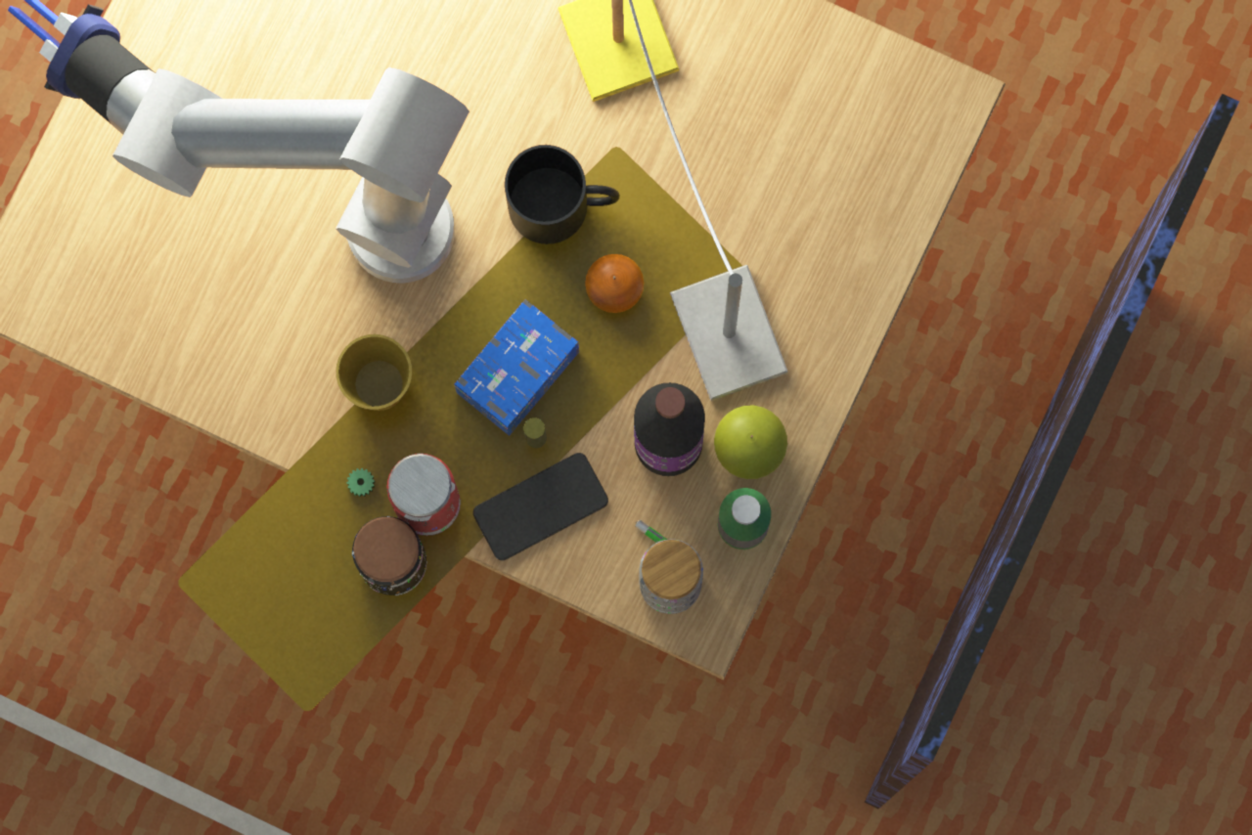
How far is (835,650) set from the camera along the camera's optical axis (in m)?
5.112

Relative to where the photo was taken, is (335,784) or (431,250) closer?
(431,250)

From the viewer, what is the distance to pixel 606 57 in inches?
177.86

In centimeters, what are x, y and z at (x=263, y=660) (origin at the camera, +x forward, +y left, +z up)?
(443.4, 39.8, -26.7)

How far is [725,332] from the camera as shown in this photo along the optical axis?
4.445 m

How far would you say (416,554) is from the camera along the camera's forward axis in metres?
4.321

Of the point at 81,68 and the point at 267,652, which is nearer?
the point at 81,68

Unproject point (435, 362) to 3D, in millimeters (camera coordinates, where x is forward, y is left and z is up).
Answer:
(4482, 211, 61)

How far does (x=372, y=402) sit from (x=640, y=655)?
2.542 feet

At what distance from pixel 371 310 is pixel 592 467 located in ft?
0.997

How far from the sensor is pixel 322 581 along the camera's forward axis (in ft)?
14.590

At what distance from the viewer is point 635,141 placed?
4519mm

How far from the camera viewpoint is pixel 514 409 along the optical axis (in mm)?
4410

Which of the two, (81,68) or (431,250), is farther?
(431,250)

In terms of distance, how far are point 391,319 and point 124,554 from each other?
79.8 centimetres

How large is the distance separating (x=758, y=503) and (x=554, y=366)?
0.282m

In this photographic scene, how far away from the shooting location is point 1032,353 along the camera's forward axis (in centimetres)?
516.6
